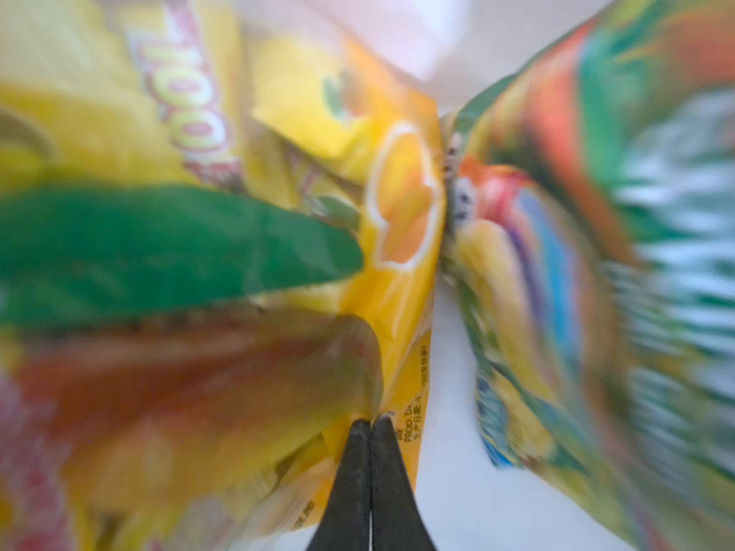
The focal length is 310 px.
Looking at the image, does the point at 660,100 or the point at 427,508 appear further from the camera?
the point at 427,508

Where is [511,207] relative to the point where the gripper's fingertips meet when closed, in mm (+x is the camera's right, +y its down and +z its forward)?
(37, -63, -19)

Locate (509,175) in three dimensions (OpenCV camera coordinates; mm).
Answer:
(36, -24, 76)

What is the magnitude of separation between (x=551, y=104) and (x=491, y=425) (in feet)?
0.36

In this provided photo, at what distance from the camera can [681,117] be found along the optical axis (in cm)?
4.6

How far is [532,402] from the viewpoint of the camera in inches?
3.78

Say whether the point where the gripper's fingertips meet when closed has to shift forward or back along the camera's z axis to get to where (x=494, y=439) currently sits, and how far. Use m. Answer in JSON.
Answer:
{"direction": "forward", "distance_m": 0.032}

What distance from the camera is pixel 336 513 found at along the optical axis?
0.06 metres

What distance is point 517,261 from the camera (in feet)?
0.26

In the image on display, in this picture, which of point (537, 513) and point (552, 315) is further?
point (537, 513)

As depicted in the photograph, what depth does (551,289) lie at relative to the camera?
7.2 centimetres

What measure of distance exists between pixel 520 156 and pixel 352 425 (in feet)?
0.27

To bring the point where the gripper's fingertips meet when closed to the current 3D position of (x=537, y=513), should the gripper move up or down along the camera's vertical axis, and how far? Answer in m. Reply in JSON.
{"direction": "down", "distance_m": 0.048}

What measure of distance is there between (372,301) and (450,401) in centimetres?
6.1

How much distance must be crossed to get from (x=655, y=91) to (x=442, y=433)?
0.12 meters

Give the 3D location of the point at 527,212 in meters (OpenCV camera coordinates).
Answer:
(0.038, -0.014, 0.073)

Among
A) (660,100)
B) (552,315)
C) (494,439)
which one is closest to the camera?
(660,100)

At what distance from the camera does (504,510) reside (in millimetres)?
136

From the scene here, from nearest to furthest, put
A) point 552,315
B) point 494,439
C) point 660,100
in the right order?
1. point 660,100
2. point 552,315
3. point 494,439

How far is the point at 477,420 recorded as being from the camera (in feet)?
0.44

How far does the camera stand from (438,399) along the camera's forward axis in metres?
0.13

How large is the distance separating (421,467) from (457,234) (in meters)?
0.10

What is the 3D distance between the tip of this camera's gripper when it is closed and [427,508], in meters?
0.07

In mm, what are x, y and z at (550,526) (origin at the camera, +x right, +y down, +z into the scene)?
(78, 100, 136)

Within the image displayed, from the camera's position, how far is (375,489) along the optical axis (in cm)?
6.9
